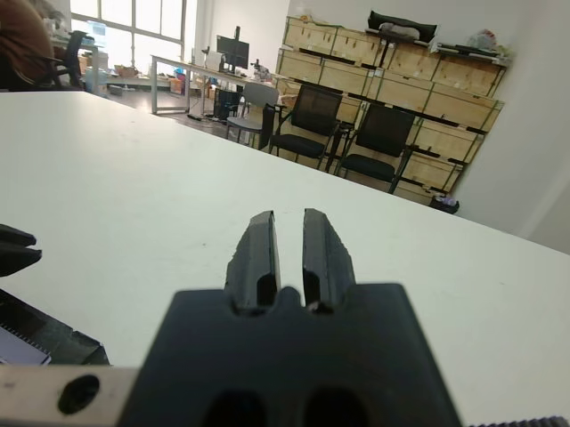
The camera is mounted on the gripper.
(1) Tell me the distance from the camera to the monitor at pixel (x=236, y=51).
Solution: 350cm
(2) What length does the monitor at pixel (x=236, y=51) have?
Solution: 45cm
